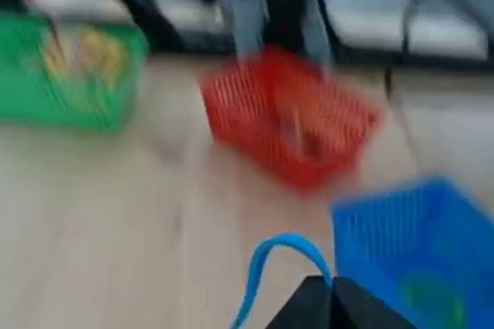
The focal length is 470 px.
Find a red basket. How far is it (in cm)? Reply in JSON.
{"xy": [286, 116], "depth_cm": 51.6}
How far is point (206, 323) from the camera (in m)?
0.32
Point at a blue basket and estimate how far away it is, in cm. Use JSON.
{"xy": [425, 251], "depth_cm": 39.5}
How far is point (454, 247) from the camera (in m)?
0.38
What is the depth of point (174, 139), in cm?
46.6
